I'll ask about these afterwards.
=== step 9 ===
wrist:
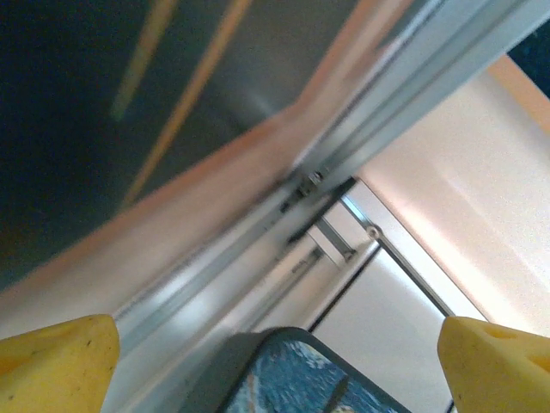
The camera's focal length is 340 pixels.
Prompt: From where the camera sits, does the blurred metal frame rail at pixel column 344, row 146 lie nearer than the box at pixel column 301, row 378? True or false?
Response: False.

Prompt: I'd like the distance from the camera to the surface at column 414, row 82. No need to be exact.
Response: 16 cm.

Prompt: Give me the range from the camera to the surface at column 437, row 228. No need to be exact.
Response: 23 cm.

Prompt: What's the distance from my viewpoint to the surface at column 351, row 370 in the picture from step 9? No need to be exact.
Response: 12 cm.

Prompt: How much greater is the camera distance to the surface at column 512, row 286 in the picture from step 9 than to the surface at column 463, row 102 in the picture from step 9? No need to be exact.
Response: 4 cm.

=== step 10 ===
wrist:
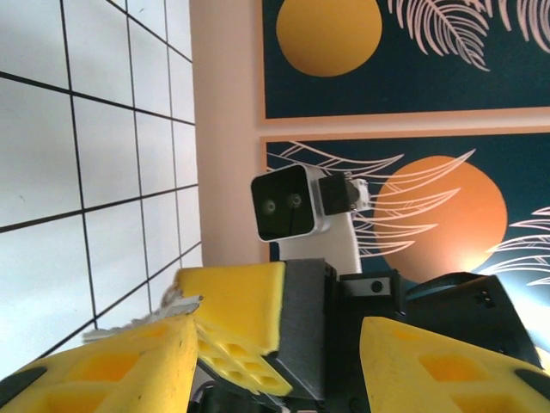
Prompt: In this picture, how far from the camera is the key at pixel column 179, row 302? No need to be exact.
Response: 12 cm.

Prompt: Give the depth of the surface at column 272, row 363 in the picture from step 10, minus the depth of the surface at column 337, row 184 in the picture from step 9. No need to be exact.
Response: -13 cm.

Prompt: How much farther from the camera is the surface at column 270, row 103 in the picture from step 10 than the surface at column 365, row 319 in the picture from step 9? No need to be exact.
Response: 40 cm.

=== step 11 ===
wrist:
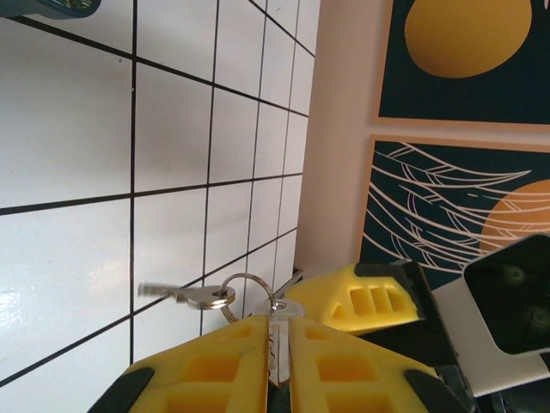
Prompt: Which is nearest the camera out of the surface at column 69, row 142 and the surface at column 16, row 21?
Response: The surface at column 16, row 21.

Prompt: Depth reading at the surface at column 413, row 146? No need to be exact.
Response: 60 cm.

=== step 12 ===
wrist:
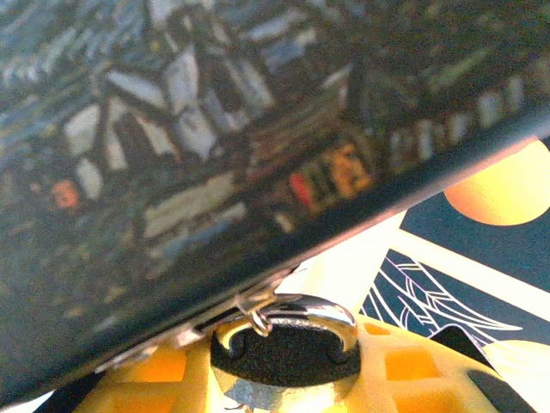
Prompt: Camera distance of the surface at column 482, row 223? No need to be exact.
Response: 61 cm.

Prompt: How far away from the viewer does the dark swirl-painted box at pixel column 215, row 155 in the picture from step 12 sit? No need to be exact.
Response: 5 cm.

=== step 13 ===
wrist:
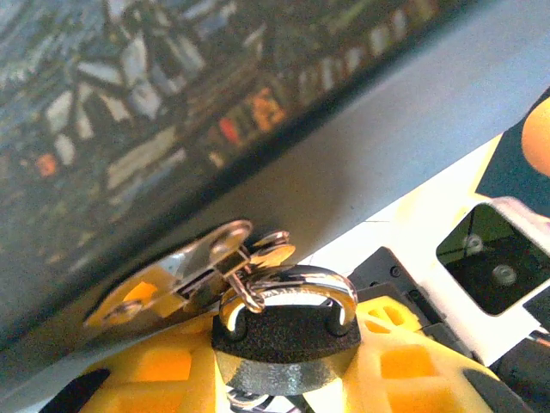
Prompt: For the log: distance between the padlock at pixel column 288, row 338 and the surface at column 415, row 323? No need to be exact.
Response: 11 cm.

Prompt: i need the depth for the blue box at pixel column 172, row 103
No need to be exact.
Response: 4 cm.

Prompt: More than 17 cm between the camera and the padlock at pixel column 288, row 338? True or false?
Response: False.

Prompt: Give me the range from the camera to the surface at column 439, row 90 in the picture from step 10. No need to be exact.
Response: 58 cm.

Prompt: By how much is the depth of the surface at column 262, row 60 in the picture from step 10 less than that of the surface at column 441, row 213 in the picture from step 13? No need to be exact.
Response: 9 cm.

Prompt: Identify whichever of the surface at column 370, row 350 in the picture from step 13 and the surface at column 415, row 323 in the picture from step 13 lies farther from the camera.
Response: The surface at column 415, row 323 in the picture from step 13.

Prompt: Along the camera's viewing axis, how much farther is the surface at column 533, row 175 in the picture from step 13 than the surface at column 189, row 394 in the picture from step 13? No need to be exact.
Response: 56 cm.

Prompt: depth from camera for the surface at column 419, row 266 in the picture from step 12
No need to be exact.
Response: 64 cm.

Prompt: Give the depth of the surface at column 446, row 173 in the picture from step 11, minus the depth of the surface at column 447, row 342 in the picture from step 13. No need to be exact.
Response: 43 cm.

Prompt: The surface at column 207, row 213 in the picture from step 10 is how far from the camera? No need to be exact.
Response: 64 cm.

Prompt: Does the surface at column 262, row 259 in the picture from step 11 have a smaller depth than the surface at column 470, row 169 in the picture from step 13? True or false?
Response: True.

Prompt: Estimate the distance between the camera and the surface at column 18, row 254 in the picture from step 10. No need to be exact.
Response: 23 cm.

